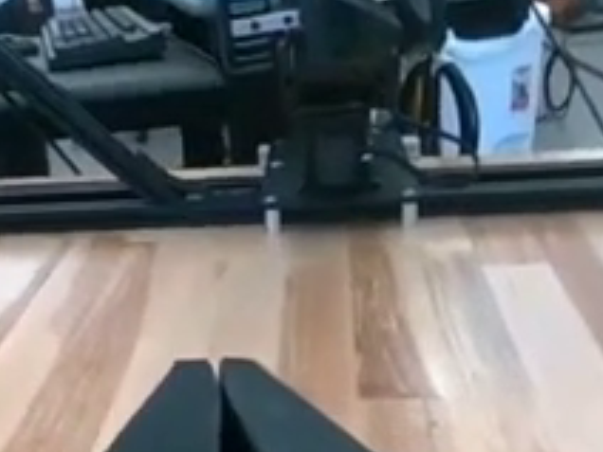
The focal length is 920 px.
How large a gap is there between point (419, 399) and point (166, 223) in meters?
0.335

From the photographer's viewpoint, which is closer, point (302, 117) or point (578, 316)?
point (578, 316)

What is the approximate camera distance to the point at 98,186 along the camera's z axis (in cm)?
82.3

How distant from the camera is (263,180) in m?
0.824

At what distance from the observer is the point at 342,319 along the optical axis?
0.589 meters

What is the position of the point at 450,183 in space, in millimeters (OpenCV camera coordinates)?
(115, -34, 783)

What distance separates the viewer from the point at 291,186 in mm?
773

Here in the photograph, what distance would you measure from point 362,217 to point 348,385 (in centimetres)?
26.8

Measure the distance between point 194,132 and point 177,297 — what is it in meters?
0.521

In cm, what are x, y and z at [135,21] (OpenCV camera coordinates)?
(-23.6, -28.7, 128.7)

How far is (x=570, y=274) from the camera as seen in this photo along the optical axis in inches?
25.25

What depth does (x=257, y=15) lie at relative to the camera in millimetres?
589

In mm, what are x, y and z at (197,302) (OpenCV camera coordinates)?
(-71, 52, 619)

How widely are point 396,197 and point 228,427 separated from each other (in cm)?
66.8

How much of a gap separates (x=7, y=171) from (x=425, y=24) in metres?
0.661

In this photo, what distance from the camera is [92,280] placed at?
0.664 metres

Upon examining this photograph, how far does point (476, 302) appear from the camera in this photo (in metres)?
0.607

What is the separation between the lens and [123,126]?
1084mm

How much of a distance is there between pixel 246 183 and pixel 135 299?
0.215 m
